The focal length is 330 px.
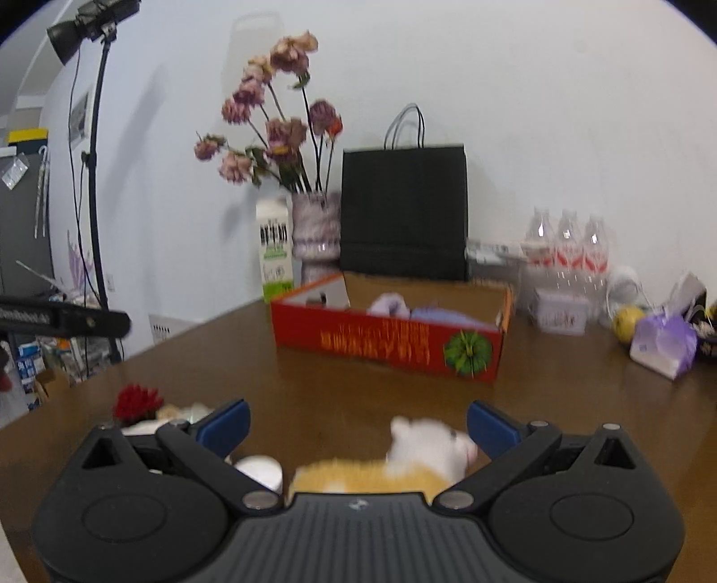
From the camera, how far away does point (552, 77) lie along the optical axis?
1.575ft

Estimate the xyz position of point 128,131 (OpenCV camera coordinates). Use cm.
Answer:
(-99.9, -82.9, 100.0)

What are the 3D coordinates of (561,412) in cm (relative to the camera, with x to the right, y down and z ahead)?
(22.2, 9.8, 30.9)

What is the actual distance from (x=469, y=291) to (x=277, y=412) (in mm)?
398

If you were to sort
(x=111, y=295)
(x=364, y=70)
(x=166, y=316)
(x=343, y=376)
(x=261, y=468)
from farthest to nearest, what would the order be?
(x=111, y=295)
(x=166, y=316)
(x=364, y=70)
(x=343, y=376)
(x=261, y=468)

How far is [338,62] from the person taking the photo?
64.9 cm

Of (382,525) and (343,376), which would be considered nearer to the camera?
(382,525)

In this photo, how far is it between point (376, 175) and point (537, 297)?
15.22 inches

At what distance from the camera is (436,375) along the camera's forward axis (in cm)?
40.2

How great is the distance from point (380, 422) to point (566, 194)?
604 mm

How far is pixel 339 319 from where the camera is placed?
437 millimetres

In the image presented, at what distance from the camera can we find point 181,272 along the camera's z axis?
107.3cm

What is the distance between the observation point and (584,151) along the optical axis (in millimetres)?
514

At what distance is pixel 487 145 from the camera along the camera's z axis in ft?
1.97

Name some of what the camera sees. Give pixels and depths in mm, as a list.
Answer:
- table (358, 403): 353 mm
- red box (390, 340): 415 mm

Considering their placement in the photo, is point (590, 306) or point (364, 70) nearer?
point (590, 306)

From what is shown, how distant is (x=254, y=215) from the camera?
2.893 ft

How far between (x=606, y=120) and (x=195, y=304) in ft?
4.36
